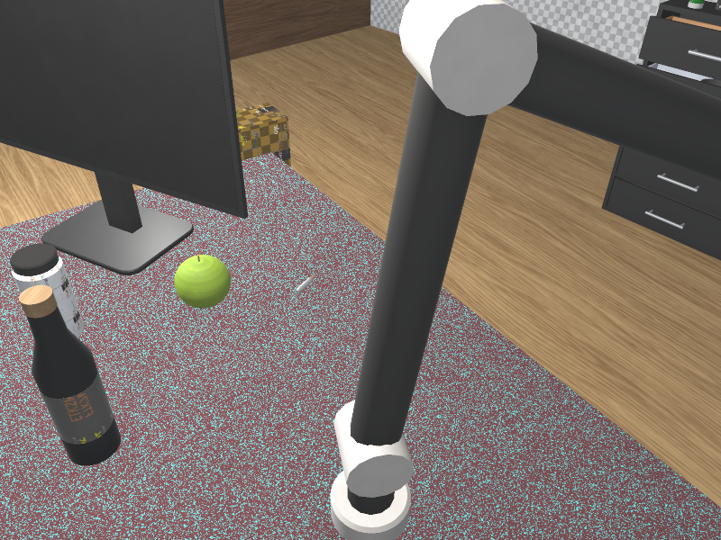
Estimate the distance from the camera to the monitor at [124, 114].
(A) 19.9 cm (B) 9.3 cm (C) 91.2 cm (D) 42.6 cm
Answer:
C
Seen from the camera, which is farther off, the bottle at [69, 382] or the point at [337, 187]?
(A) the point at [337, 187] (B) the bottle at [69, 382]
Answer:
A
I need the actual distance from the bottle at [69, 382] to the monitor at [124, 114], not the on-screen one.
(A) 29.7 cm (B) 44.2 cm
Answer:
B
